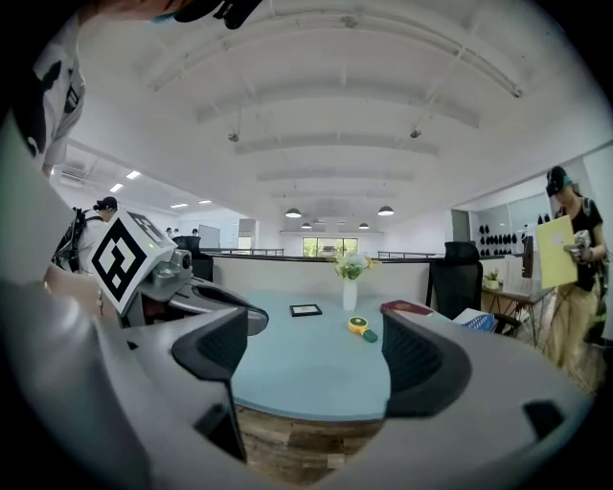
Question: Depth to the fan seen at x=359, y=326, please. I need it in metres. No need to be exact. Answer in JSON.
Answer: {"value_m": 0.5}

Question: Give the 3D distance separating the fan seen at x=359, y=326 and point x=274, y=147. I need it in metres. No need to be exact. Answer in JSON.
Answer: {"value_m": 4.0}

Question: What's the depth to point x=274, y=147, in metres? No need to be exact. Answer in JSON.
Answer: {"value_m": 3.2}

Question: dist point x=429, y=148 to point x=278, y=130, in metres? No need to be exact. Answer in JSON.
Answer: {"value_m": 3.7}

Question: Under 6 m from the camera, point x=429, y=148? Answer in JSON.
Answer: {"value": true}

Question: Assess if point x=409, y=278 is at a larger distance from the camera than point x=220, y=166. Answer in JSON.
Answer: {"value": false}

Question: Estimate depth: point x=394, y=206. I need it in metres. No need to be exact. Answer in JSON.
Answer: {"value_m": 5.3}

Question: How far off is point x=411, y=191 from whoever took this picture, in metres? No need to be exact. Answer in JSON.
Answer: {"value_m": 4.1}

